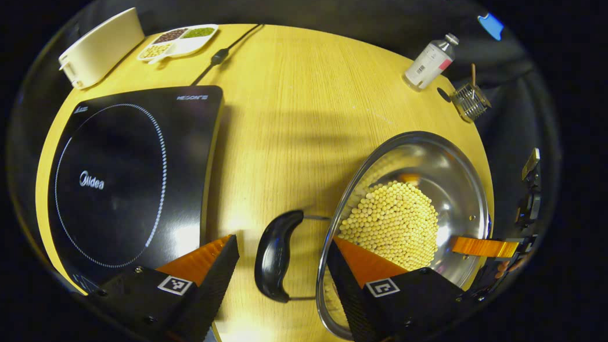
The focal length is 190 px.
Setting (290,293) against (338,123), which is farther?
(338,123)

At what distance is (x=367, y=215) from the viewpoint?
0.636 feet

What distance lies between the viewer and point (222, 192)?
0.584ft

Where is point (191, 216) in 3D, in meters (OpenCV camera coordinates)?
(-0.085, 0.041, 0.120)

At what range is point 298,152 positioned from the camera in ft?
0.695

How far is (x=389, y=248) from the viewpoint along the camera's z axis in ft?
0.612

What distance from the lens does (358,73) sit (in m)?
0.288

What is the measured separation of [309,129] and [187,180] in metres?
0.155

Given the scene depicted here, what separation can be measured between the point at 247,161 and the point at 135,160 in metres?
0.119

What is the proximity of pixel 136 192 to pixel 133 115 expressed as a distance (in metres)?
0.097

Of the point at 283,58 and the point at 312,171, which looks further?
the point at 283,58

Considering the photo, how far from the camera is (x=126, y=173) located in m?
0.108

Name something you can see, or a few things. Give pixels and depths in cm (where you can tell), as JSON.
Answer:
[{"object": "small wire basket", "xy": [470, 101]}, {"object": "bottle", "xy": [430, 61]}, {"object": "induction cooktop", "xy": [132, 176], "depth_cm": 11.0}, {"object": "wooden table", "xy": [289, 101], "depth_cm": 23.3}]

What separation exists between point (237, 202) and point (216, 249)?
7.2 centimetres

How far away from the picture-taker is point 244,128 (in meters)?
0.206

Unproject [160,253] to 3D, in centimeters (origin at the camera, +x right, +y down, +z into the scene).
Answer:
(-11.1, 7.8, 10.1)

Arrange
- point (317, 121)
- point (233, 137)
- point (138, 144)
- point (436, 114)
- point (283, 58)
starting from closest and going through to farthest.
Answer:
1. point (138, 144)
2. point (233, 137)
3. point (317, 121)
4. point (283, 58)
5. point (436, 114)

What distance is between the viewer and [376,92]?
28.0cm
